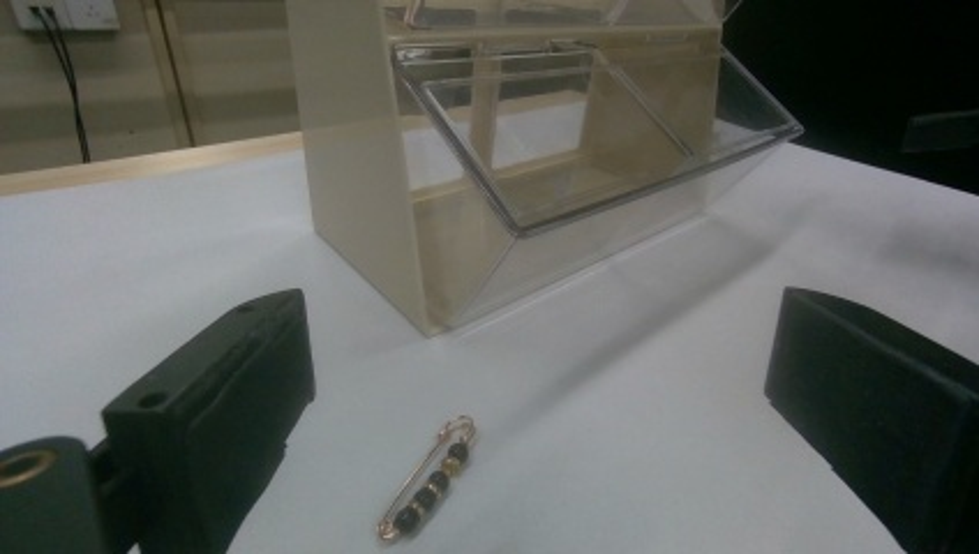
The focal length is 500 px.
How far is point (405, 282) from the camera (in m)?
0.244
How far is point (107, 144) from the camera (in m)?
1.278
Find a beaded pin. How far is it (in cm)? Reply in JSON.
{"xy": [398, 522], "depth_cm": 16.6}
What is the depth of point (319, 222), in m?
0.303
